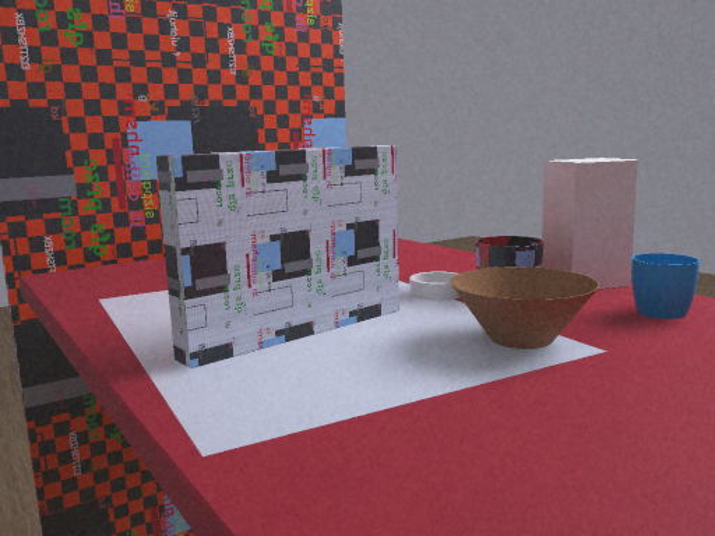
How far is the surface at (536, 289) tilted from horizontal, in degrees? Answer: Approximately 55°.
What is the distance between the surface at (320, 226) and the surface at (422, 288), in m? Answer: Approximately 0.173 m.
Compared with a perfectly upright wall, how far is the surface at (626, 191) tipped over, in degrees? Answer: Approximately 0°.
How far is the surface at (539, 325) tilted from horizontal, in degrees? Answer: Approximately 55°.
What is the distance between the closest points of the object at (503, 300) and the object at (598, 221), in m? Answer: Approximately 0.123 m.
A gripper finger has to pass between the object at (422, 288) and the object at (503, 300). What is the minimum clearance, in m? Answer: Approximately 0.092 m.
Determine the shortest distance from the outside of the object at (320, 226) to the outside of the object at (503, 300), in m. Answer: Approximately 0.082 m.
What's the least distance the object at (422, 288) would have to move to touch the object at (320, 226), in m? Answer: Approximately 0.050 m.
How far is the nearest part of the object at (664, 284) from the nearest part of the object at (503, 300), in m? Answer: Approximately 0.079 m.
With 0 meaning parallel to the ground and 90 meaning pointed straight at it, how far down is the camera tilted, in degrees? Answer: Approximately 12°.
